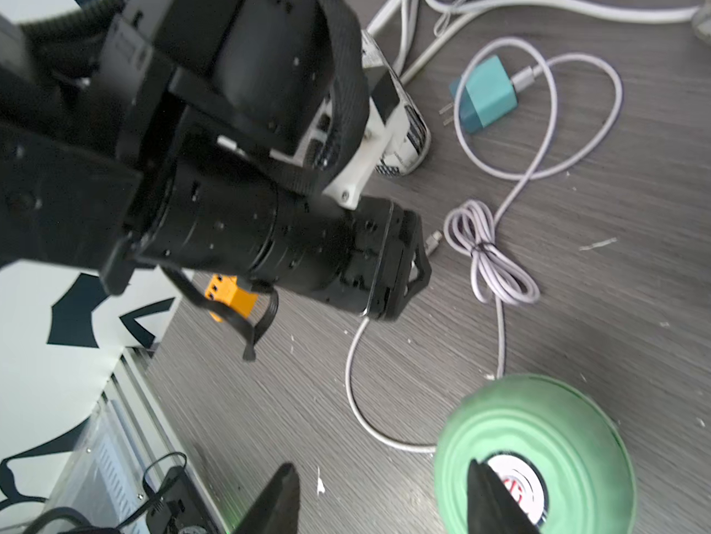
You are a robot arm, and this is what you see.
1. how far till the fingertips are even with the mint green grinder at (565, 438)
4.4 centimeters.
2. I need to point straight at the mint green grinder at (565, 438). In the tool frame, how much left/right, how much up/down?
Right 7.1 centimeters and down 3.6 centimeters.
